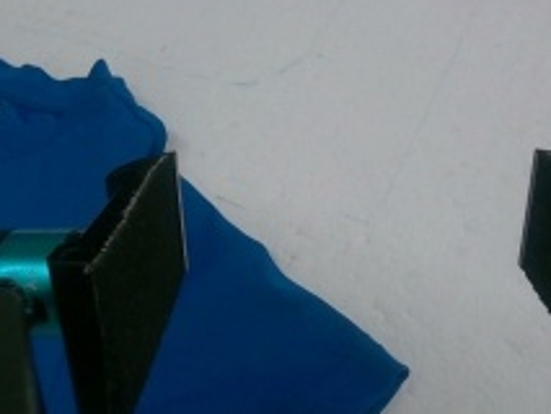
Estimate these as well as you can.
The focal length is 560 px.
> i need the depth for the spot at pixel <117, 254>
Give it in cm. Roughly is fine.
8
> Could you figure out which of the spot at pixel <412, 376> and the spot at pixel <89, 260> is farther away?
spot at pixel <412, 376>
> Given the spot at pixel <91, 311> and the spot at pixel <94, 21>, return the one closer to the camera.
spot at pixel <91, 311>
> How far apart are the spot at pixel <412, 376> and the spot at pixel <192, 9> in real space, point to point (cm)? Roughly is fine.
24
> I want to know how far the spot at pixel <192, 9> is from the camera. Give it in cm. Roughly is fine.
33
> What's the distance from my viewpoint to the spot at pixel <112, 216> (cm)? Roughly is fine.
8
